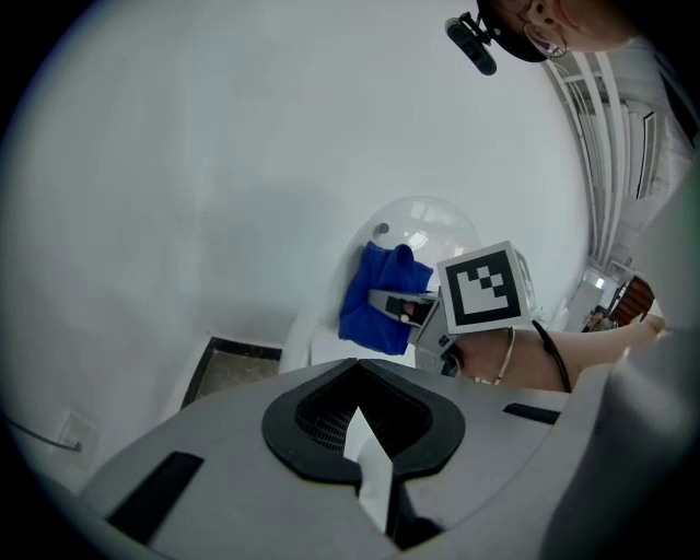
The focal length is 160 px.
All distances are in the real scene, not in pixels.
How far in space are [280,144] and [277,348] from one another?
793mm

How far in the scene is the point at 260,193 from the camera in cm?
43.0

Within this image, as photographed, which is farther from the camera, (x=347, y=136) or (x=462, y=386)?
(x=347, y=136)

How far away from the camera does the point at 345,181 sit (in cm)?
46.5

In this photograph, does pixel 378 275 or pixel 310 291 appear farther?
pixel 310 291

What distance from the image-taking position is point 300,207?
1.555ft

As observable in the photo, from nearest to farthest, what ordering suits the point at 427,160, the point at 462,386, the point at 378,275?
1. the point at 462,386
2. the point at 378,275
3. the point at 427,160

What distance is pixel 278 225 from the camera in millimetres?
485

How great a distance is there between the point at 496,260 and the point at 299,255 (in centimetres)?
52.6

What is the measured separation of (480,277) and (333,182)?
48.1cm

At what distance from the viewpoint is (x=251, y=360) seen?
2.250ft

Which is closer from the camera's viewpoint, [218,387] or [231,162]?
[231,162]

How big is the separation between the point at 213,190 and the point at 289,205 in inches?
9.95

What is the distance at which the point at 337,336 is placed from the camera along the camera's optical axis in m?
0.282

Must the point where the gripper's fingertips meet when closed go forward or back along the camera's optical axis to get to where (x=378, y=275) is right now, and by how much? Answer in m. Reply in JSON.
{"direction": "forward", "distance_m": 0.122}

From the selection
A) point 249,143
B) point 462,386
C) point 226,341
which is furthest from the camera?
point 226,341

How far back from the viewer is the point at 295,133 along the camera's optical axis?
1.217ft

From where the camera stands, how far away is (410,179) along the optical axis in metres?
0.497

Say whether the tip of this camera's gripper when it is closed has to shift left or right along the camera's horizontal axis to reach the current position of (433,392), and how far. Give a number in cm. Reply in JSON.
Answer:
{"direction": "right", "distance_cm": 3.0}

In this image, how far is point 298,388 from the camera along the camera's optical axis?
2.70 inches

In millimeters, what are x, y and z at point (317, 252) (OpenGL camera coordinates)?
(-117, 91, -547)

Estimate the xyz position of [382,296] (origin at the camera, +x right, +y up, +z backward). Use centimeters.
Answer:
(4.0, -2.4, -21.8)

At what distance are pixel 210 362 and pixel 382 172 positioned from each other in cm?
105.4

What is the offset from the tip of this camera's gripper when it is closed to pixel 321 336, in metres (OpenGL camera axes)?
(-0.060, -0.041, -0.152)

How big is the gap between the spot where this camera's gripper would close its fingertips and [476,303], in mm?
99

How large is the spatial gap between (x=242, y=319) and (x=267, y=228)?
398mm

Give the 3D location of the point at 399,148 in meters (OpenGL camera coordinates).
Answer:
(0.153, 0.424, -0.442)
